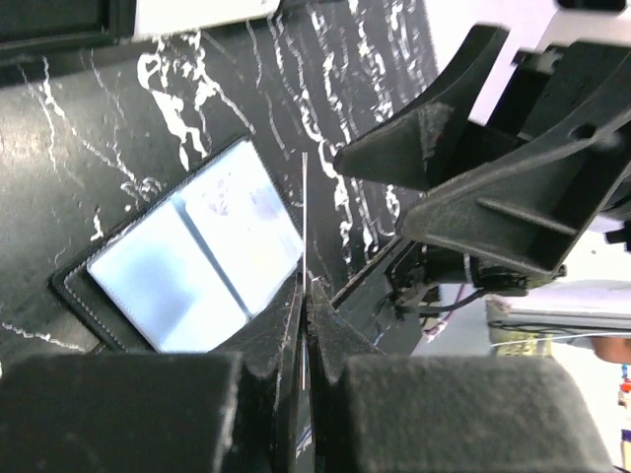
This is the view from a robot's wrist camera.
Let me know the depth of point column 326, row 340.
About 3.4in.

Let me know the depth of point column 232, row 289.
About 9.6in.

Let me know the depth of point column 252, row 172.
About 10.3in.

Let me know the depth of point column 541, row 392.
About 1.3in.

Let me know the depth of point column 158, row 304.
About 8.1in.

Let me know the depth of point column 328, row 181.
About 14.0in.

